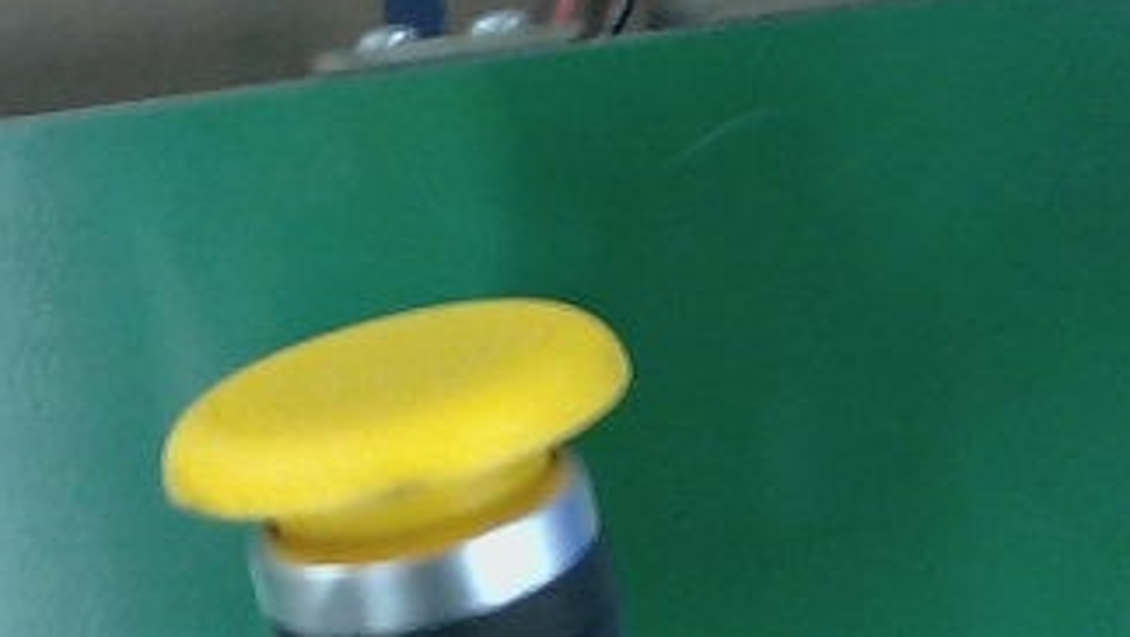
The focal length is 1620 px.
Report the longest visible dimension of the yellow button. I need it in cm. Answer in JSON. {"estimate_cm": 4.3}
